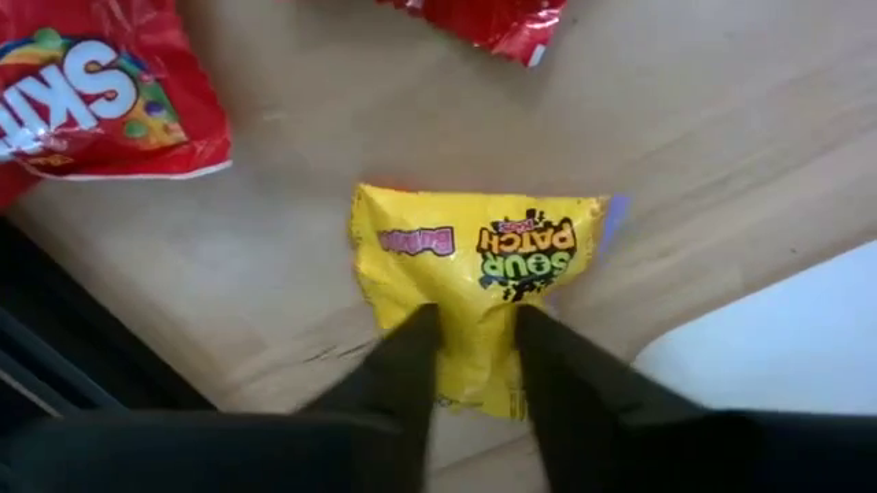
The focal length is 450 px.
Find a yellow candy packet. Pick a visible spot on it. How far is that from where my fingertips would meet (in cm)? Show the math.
Where the fingertips would meet: pixel (482, 327), depth ≈ 11.0 cm
Yellow candy packet: pixel (478, 280), depth ≈ 10.1 cm
Forward = object depth − fingertip depth = 10.1 − 11.0 = -0.9 cm
Right of the fingertips ≈ -0.2 cm
Down from the fingertips ≈ -1.2 cm
Distance = √(forward² + right² + down²) = √((-0.9)² + (-0.2)² + (-1.2)²) = 1.5 cm
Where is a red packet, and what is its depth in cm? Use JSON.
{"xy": [95, 89], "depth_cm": 9.1}
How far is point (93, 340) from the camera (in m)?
0.130
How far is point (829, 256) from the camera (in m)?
0.124
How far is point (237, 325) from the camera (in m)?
0.136
